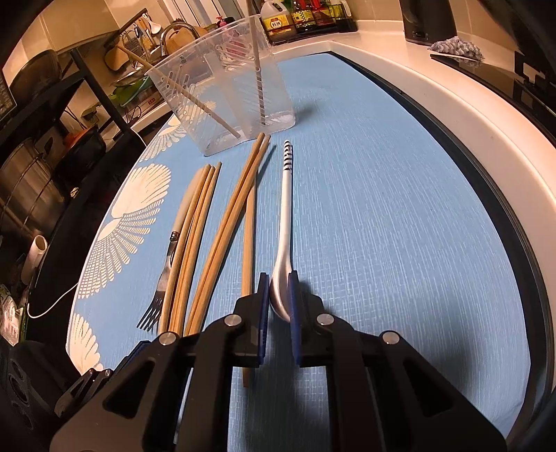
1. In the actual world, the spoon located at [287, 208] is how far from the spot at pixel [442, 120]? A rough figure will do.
18 centimetres.
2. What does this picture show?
A black robot gripper reaches over a blue surface with a white spoon, chopsticks and a fork on it, near a clear plastic container in a kitchen.
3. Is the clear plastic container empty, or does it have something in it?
The clear container has a few utensils in it.
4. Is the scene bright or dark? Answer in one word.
Bright
